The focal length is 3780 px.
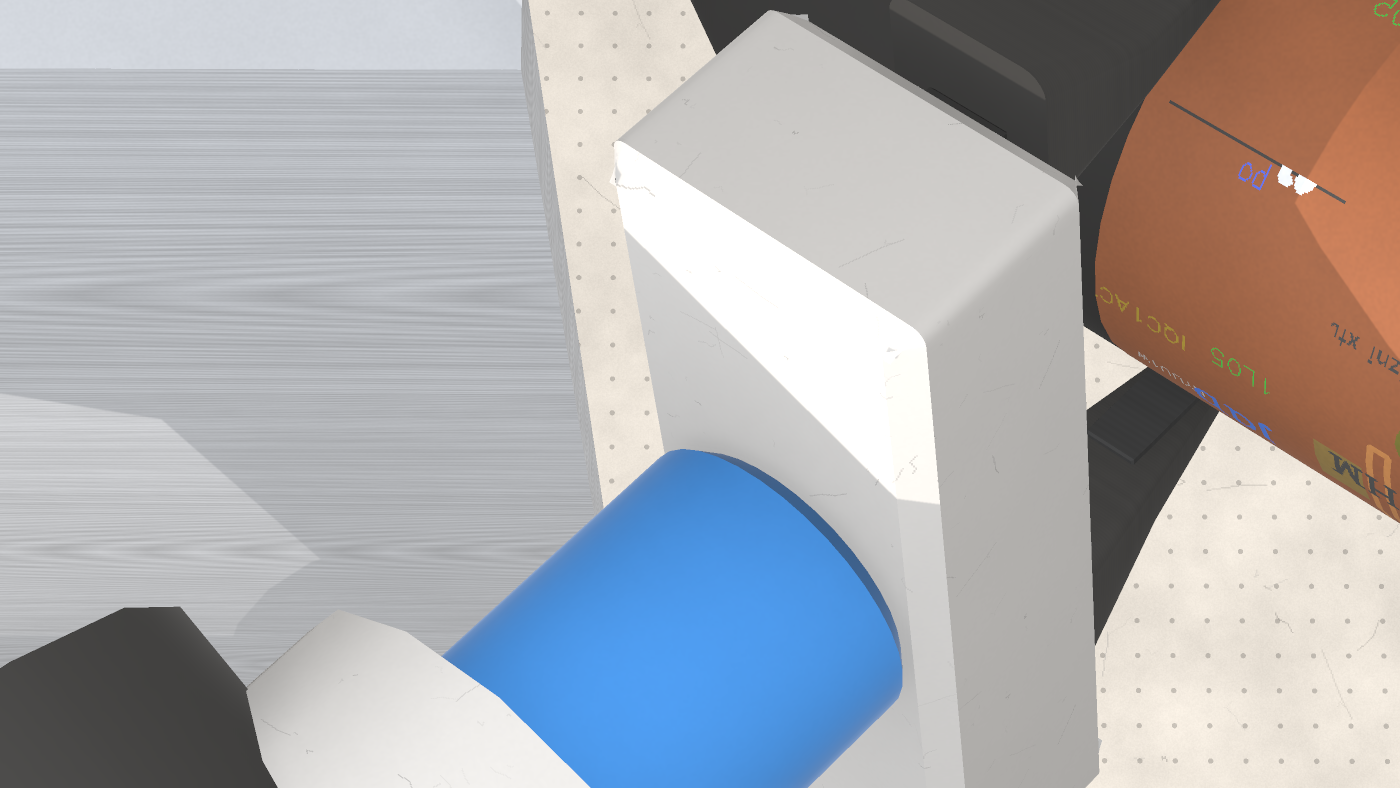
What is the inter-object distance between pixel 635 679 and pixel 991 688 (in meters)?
0.066

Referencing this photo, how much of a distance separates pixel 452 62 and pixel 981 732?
0.168m

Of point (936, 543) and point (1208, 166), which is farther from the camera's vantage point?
point (1208, 166)

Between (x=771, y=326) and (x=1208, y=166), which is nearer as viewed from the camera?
(x=771, y=326)

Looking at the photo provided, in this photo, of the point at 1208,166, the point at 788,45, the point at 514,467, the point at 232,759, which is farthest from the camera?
the point at 514,467

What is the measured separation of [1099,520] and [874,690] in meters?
0.085

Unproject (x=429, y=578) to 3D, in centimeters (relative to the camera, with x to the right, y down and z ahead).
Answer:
(-8.7, 5.9, 122.0)

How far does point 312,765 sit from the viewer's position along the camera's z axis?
488mm

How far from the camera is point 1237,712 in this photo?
5.800 feet

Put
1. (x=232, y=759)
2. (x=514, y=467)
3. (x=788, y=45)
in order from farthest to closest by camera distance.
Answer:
1. (x=514, y=467)
2. (x=788, y=45)
3. (x=232, y=759)

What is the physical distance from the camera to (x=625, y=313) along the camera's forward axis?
5.926 ft

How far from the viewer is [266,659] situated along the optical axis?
4.642 ft

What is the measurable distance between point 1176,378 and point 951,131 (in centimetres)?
9.6

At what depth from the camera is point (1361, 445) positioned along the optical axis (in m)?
0.551

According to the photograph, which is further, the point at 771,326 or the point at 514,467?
the point at 514,467

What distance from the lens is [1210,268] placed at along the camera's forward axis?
0.554 meters

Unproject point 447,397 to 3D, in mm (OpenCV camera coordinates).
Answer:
(-62, 1, 934)

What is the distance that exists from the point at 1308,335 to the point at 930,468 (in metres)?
0.075

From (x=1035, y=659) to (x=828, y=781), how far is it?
47 mm

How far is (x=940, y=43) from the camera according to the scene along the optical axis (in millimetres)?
513

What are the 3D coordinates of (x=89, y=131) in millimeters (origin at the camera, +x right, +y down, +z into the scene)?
(-112, -48, 695)

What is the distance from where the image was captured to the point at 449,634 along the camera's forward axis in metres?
1.347

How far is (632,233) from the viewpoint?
1.681 feet
